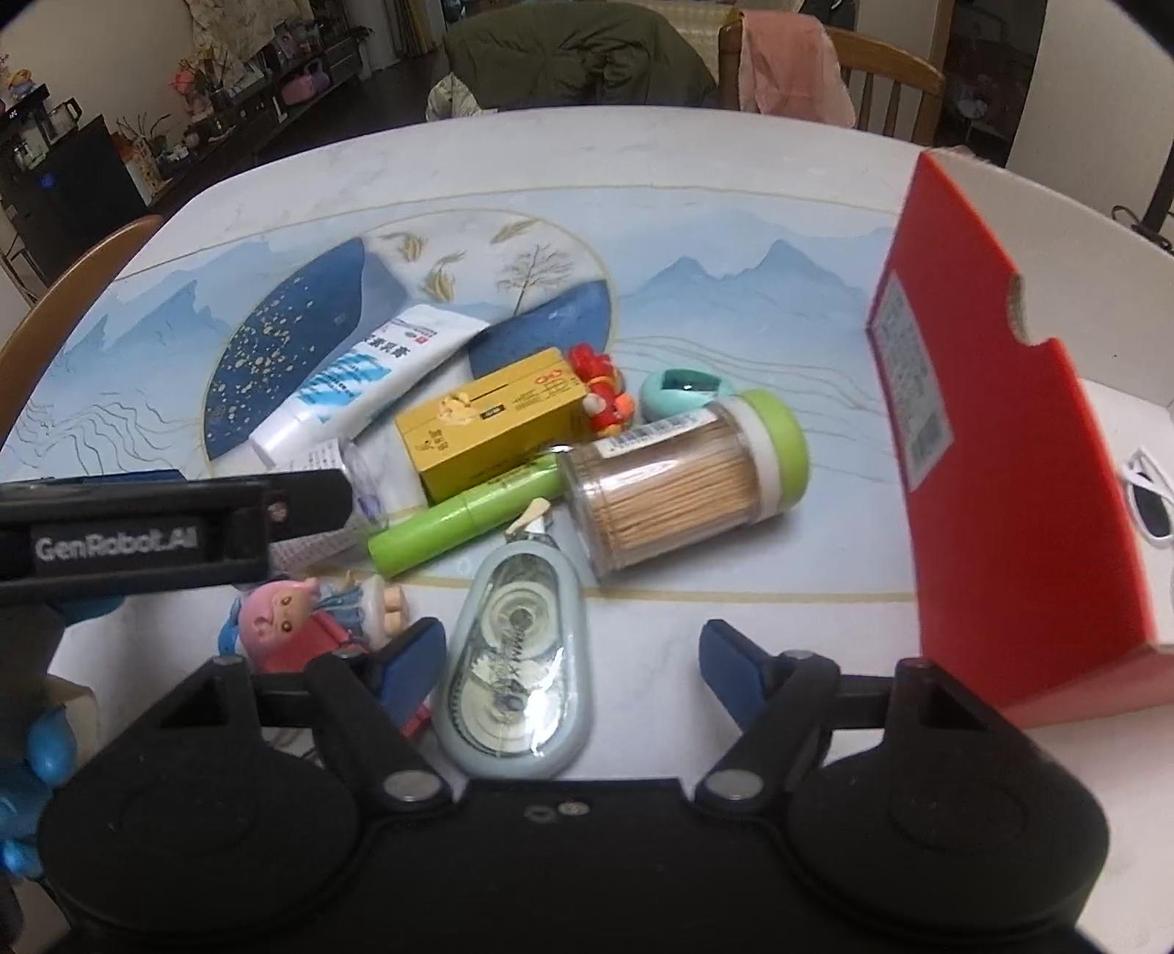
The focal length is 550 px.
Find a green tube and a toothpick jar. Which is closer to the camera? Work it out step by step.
Green tube: pixel (463, 522), depth ≈ 20.1 cm
Toothpick jar: pixel (683, 485), depth ≈ 17.4 cm
Compare the depths: 17.4 < 20.1
Closer to the camera: toothpick jar
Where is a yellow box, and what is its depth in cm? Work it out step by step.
Location: (500, 426)
Edge pixels: (411, 461), (586, 385)
Size in pixels = √((586 - 411)² + (461 - 385)²) = 191 px
Physical size ≈ 7.2 cm
Depth = focal length · physical size / size in pixels = 550 · 7.2 / 191 = 20.7 cm
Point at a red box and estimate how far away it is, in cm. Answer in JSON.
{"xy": [999, 456], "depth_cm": 13.2}
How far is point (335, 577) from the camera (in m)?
0.204
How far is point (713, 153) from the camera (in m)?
0.368
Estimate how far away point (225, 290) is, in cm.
33.8
